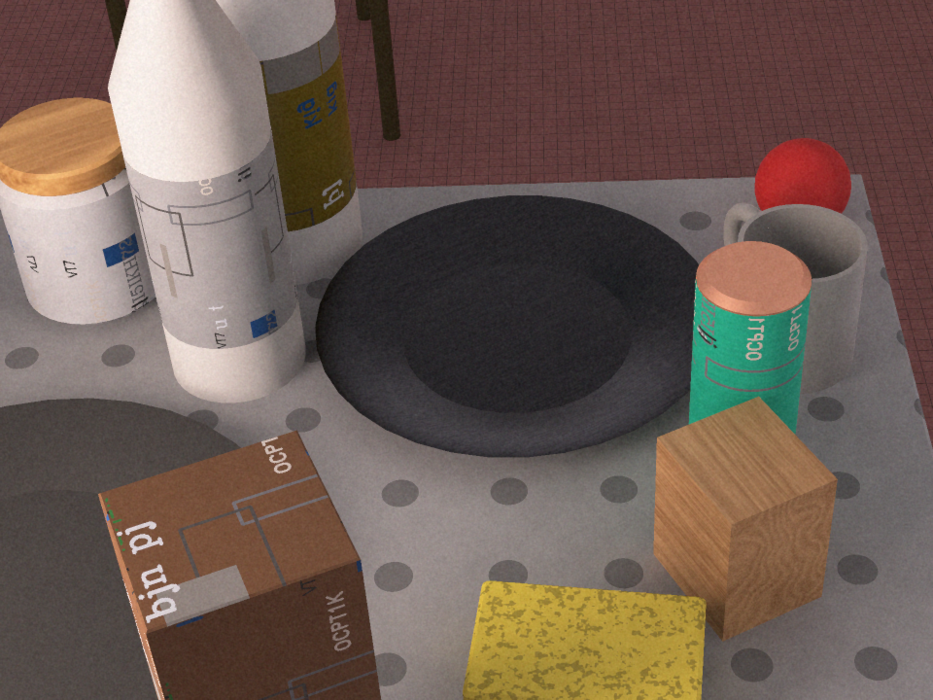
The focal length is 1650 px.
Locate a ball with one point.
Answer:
(803, 176)

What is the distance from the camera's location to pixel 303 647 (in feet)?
1.889

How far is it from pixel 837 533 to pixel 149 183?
1.257 feet

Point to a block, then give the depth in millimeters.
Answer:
[742,516], 720 millimeters

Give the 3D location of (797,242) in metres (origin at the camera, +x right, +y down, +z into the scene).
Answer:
(0.182, -0.059, 0.905)

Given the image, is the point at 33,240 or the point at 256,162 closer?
the point at 256,162

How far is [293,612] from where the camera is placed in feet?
1.846

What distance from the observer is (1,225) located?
3.442 ft

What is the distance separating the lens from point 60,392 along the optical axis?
0.927 metres

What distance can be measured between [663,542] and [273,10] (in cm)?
34.3

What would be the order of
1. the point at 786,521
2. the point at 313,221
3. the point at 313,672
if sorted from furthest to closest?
the point at 313,221
the point at 786,521
the point at 313,672

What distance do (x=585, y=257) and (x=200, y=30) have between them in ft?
0.968

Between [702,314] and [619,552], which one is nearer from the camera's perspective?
[702,314]

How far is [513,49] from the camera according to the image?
2.790 metres

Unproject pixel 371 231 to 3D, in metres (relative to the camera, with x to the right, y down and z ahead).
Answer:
(-0.059, -0.073, 1.023)

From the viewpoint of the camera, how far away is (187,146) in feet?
2.623

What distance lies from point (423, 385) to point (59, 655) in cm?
24.5

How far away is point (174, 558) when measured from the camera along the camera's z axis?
56.4 centimetres

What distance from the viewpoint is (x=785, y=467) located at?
0.741m
